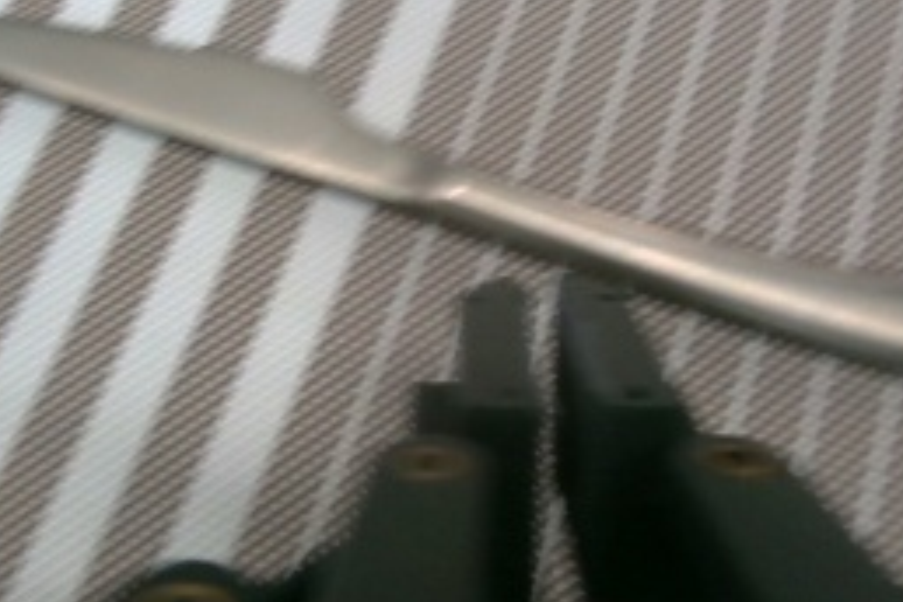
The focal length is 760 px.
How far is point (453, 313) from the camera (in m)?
0.140
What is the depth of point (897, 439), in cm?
13.2
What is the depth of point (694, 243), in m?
0.136
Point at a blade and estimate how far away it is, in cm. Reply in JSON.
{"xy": [225, 103], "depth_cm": 14.8}
